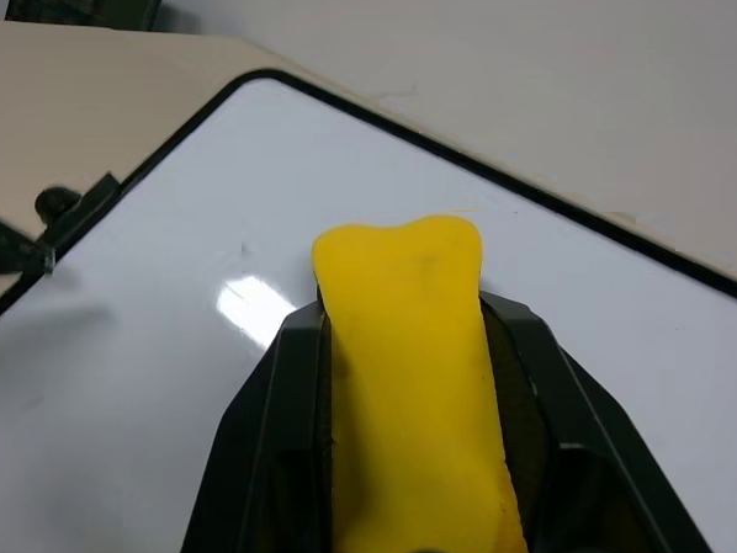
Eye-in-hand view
Distance of the spot at pixel (x=189, y=322) from camera < 20 centimeters?
Options: Yes | No
=> Yes
Distance of the spot at pixel (x=342, y=414) from camera < 20 centimeters?
Options: Yes | No
=> Yes
Distance of the spot at pixel (x=38, y=310) from camera < 6 centimeters?
Options: No | Yes
=> No
